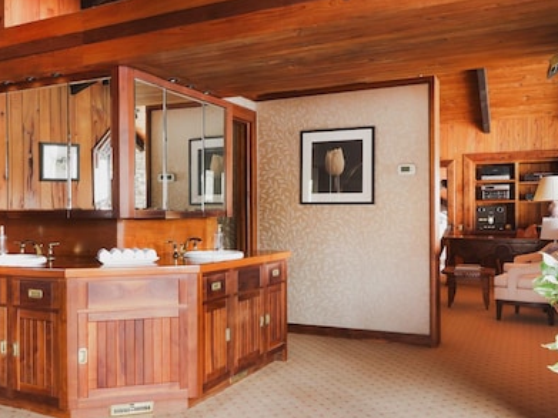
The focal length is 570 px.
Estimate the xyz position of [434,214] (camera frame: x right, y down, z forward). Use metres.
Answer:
(1.35, 0.05, 5.15)

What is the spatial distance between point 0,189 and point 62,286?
4.73 ft

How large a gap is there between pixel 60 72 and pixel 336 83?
2241 mm

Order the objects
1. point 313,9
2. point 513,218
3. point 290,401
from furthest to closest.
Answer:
point 513,218
point 290,401
point 313,9

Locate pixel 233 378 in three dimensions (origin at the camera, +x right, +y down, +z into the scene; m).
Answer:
(-0.31, 1.16, 3.86)

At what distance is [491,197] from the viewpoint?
910 cm

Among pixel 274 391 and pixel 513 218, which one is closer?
pixel 274 391

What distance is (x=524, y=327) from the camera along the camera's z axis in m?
5.91

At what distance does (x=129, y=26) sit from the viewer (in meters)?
3.46

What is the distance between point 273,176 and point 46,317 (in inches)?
120

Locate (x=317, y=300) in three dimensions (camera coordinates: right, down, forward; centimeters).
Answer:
(36, 89, 557)

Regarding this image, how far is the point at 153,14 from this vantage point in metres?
3.38

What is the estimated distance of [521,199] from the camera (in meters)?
8.99

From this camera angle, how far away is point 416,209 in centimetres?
521

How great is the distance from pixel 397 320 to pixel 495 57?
2.43 m

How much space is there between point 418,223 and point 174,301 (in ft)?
8.71

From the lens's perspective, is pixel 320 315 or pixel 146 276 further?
pixel 320 315

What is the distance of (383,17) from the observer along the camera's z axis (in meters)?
3.00

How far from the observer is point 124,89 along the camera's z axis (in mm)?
3703

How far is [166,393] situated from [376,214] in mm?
2773

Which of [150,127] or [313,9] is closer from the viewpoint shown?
[313,9]

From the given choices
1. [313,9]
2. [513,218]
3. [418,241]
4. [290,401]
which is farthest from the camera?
[513,218]

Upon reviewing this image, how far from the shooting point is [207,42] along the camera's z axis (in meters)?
3.26
